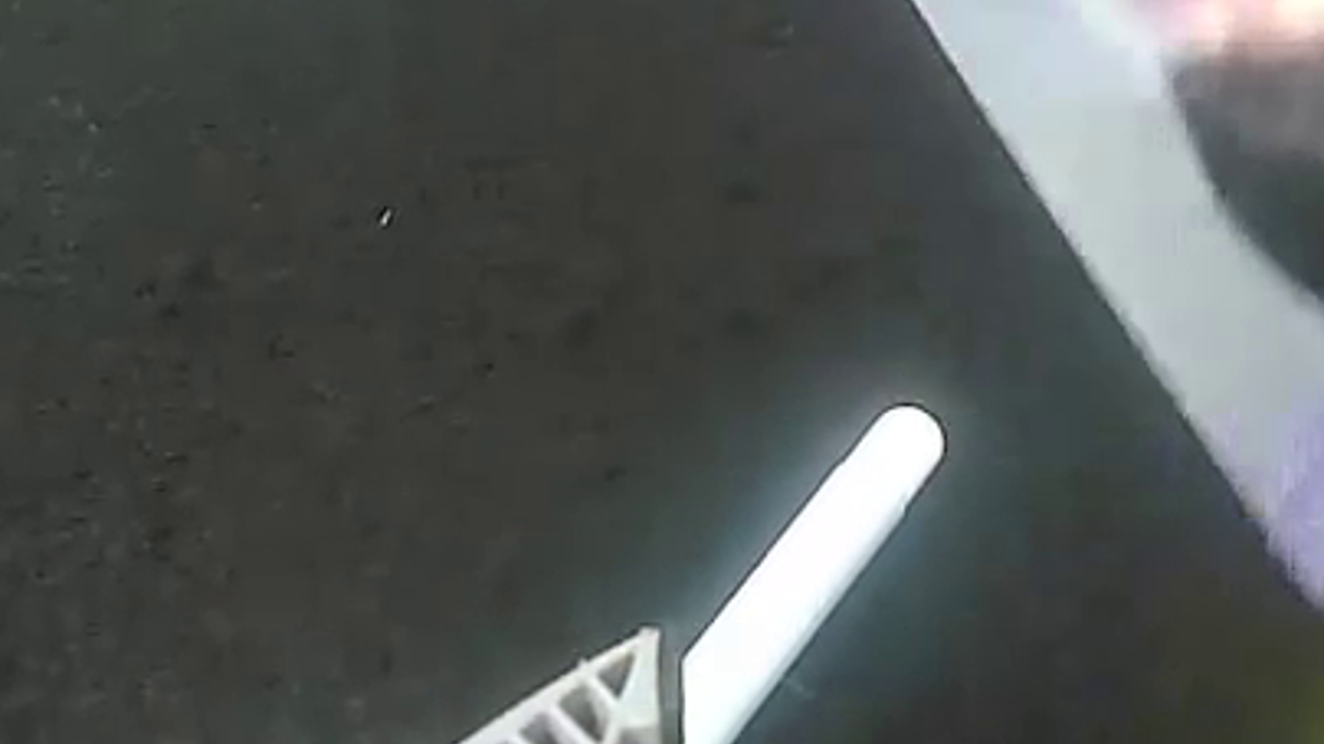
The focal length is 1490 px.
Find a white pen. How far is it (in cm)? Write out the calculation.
Pixel: (801, 575)
Opposite edges: (752, 571), (825, 620)
Span in pixels = √((825 - 752)² + (620 - 571)²) = 88 px
Actual span ≈ 1.4 cm
Distance from the camera = focal length · actual span / span in pixels = 1490 · 1.4 / 88 = 23.7 cm
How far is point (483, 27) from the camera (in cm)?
31.8
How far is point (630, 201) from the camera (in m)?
0.282
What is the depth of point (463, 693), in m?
0.219
